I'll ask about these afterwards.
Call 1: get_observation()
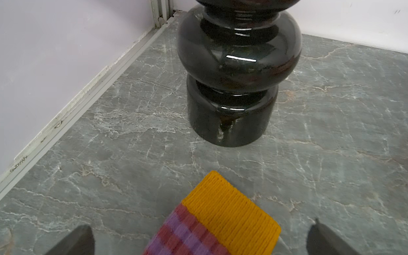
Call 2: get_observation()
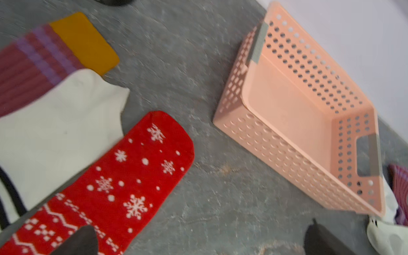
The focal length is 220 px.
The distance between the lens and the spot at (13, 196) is 18.6 cm.
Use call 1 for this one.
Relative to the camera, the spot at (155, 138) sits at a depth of 23.5 cm.
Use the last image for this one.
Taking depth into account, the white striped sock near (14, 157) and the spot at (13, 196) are 3.1 cm apart.
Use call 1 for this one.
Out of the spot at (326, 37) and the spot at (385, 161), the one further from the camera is the spot at (326, 37).
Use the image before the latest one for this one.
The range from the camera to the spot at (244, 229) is 17.7 cm.
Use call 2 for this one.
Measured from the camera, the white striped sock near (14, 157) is 19.2 cm away.
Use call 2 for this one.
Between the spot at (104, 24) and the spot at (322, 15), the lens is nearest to the spot at (104, 24).
